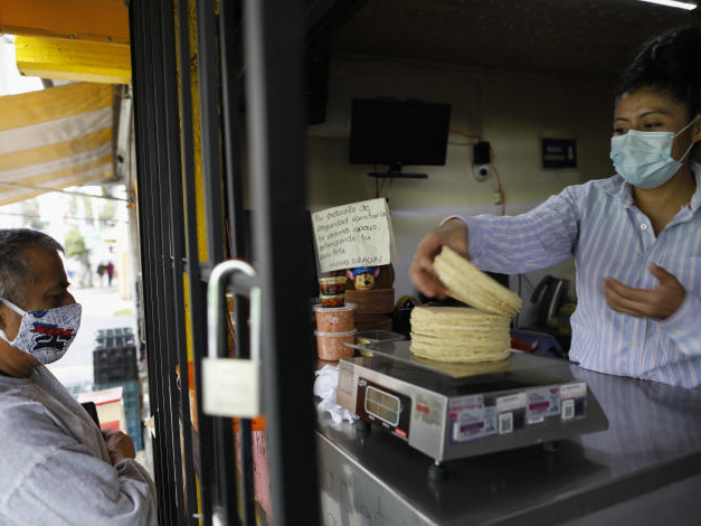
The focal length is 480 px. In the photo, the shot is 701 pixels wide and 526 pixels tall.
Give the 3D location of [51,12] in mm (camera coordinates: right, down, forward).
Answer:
(-1622, -1358, 2629)

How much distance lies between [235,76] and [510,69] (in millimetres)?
5267

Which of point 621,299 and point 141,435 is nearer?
point 621,299

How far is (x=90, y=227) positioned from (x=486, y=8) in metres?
23.2

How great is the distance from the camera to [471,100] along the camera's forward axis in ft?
17.4

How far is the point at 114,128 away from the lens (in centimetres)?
624

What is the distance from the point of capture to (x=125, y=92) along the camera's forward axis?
4.72 meters

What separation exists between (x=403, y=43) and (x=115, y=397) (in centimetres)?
388

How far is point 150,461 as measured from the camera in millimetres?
3639

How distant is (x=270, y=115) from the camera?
1.46 ft

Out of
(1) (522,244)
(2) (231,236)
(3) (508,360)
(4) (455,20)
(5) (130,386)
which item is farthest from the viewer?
(5) (130,386)

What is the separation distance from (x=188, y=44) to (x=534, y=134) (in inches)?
209

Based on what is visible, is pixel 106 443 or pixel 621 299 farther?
pixel 106 443

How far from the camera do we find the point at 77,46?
3.05 meters

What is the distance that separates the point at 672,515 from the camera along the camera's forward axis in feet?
3.34

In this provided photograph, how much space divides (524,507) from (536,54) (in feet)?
16.3

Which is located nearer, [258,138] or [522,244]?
[258,138]

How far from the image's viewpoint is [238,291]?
64 centimetres

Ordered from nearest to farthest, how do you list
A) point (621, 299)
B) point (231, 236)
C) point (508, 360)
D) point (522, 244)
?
point (231, 236) < point (508, 360) < point (621, 299) < point (522, 244)

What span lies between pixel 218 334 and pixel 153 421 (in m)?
1.89

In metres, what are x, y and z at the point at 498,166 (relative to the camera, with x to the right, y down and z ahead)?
(1.68, -1.10, 5.46)

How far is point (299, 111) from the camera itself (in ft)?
1.50

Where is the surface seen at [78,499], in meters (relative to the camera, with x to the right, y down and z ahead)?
(-0.65, 0.56, 1.15)
